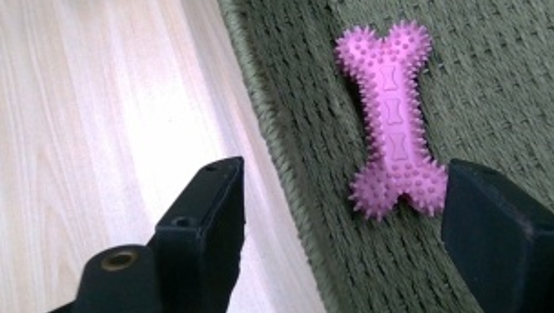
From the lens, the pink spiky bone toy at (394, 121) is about 21.8 cm away.
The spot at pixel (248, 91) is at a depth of 14.4 cm.
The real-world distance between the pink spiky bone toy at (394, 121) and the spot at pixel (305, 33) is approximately 9.6 cm.
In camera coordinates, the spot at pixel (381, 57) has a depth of 22.8 cm.
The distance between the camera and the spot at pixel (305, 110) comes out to 26.0 cm.
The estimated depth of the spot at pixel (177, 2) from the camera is 30.6 cm.
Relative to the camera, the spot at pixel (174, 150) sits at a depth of 28.0 cm.
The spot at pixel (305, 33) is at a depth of 27.2 cm.
